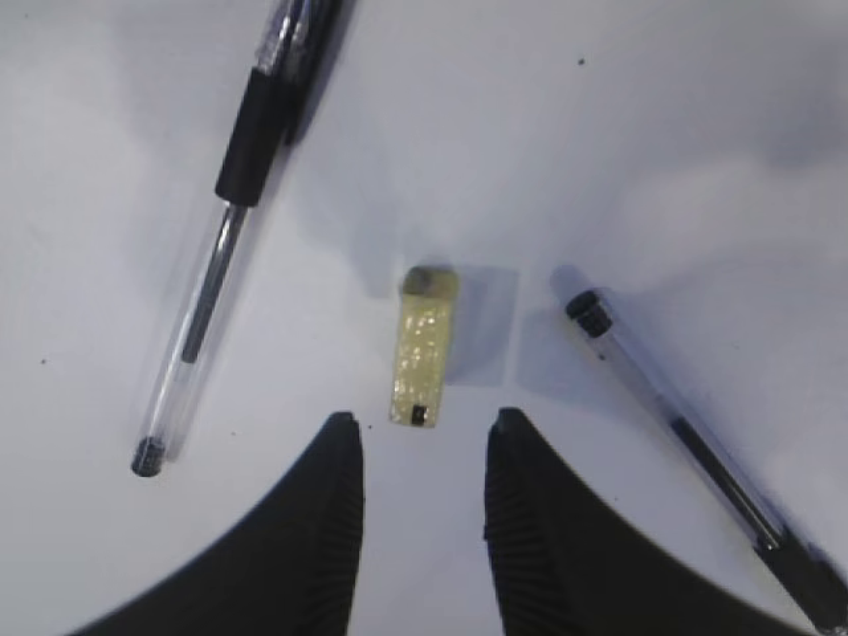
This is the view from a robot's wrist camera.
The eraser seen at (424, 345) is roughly 1.2 centimeters across.
